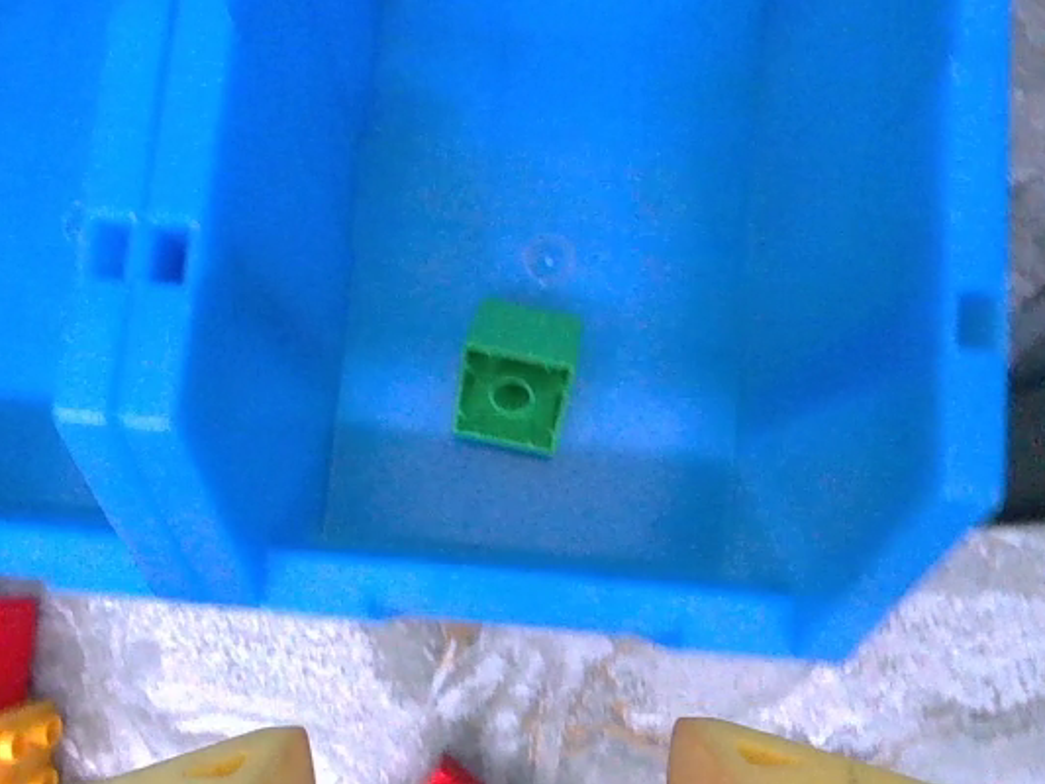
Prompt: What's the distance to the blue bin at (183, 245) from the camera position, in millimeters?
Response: 139mm

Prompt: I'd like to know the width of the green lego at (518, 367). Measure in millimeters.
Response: 32mm

